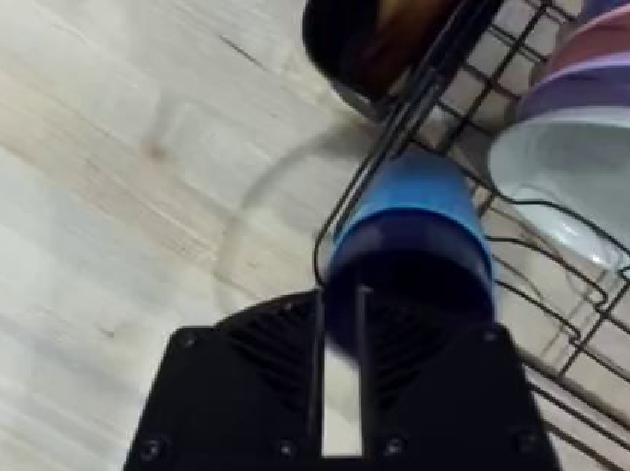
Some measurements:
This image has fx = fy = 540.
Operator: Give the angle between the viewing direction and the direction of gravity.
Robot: 9 deg.
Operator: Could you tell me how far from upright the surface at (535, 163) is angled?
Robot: 31 deg.
